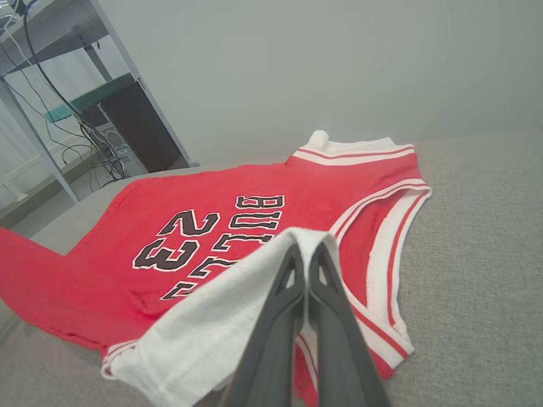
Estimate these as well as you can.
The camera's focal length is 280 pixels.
depth of the garment located at (223, 225)
Answer:
30.7 cm
Give the depth of the point at (210, 30) relative to the camera.
Answer:
60.6 cm
Distance of the point at (420, 261) relative to the garment located at (223, 225)?
Answer:
19.7 cm
